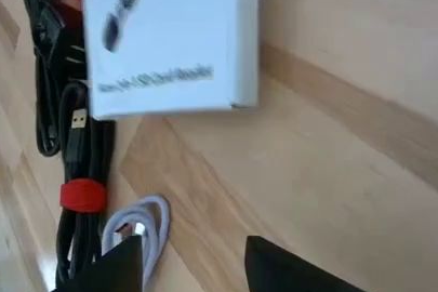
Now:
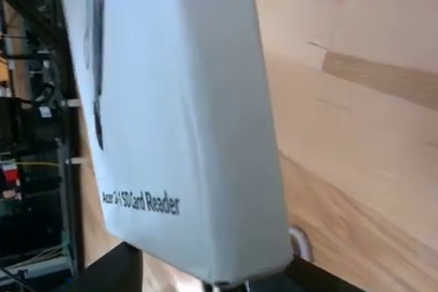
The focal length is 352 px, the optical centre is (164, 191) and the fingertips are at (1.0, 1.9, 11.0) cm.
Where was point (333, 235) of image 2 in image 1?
[194, 208]
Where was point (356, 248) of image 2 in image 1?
[211, 223]
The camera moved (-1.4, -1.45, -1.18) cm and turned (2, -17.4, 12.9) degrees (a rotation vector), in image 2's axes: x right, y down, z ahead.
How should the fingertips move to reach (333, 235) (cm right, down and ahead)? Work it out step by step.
Match in image 1: (194, 208)
Lens distortion: small
Without the rotation = (194, 208) rotated by (-2, 17.4, -12.9) degrees = (312, 202)
Shift in y = 202 - 235 = -33 px
Pixels from centre = 202 - 191 = 11 px
Depth = (focal length * move down - pixels from centre * move ahead) / shift = (352 * (-1.45) - 11 * (-1.18)) / (-33) = (-510.4 - (-12.98)) / (-33) = -497.42 / (-33) = 15.1 cm
Right of the camera = (x - centre x) * depth / focal length = (333 - 164) * 15.1 / 352 = 7.2 cm
Down from the camera = (y - centre y) * depth / focal length = (235 - 191) * 15.1 / 352 = 1.9 cm
Offset = (right, down, depth) - fingertips = (7.2, 1.9, 15.1) - (1.0, 1.9, 11.0) = (6.2, 0.0, 4.1) cm
Between the fingers? no
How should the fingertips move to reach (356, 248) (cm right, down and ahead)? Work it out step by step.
Match in image 1: (211, 223)
Lens distortion: small
Without the rotation = (211, 223) rotated by (-2, 17.4, -12.9) degrees = (336, 214)
Shift in y = 214 - 248 = -34 px
Pixels from centre = 214 - 191 = 23 px
Depth = (focal length * move down - pixels from centre * move ahead) / shift = (352 * (-1.45) - 23 * (-1.18)) / (-34) = (-510.4 - (-27.14)) / (-34) = -483.26 / (-34) = 14.2 cm
Right of the camera = (x - centre x) * depth / focal length = (356 - 164) * 14.2 / 352 = 7.7 cm
Down from the camera = (y - centre y) * depth / focal length = (248 - 191) * 14.2 / 352 = 2.3 cm
Offset = (right, down, depth) - fingertips = (7.7, 2.3, 14.2) - (1.0, 1.9, 11.0) = (6.7, 0.4, 3.2) cm
Between the fingers? no
